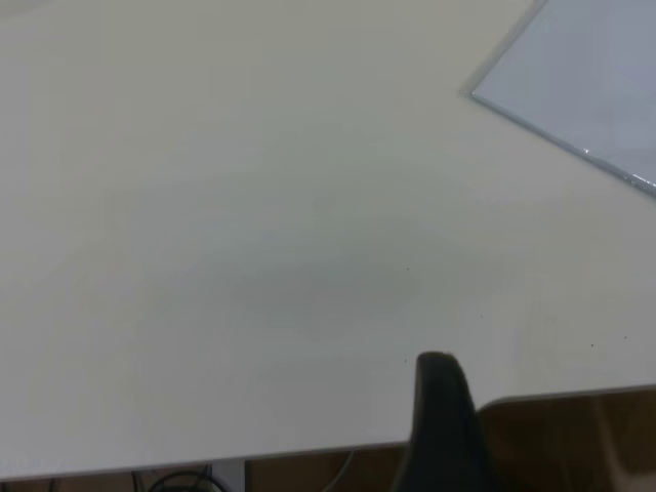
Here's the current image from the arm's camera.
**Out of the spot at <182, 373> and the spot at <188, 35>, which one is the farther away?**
It would be the spot at <188, 35>.

